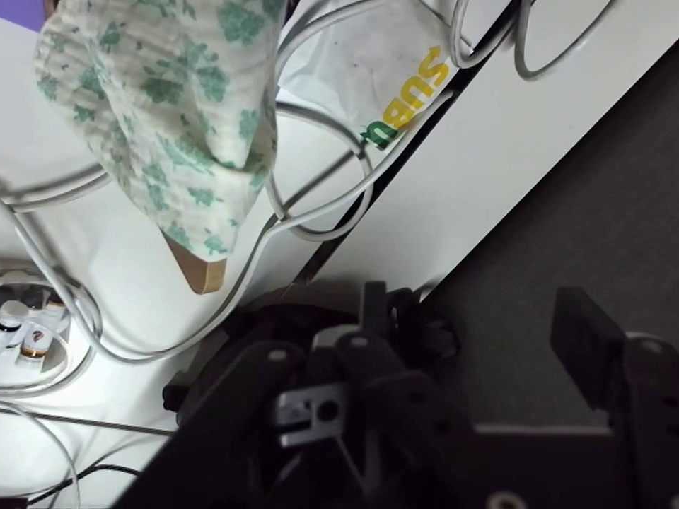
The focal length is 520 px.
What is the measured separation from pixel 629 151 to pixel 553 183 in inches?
3.88

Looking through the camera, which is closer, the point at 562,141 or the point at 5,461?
the point at 562,141

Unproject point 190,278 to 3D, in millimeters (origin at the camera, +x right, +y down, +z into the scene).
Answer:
(-74, 12, 266)

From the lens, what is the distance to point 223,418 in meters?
0.10

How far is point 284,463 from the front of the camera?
11.7cm

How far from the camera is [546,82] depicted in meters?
0.51

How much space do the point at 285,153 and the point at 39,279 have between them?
0.27 m

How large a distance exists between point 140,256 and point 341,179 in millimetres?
224

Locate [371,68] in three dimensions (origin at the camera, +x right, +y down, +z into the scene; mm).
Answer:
(29, -167, 465)

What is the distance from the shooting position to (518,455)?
8.7 cm

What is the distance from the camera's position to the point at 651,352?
11.7 centimetres

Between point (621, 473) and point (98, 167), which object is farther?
point (98, 167)

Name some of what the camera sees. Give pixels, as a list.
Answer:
- cloth [172, 120]

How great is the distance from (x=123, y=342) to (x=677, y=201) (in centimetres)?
66.7

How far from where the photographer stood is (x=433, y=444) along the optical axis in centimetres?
8.2

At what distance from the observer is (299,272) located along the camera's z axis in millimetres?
620

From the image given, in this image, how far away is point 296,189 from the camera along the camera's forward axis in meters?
0.54

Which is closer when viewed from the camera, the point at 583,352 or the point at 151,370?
the point at 583,352
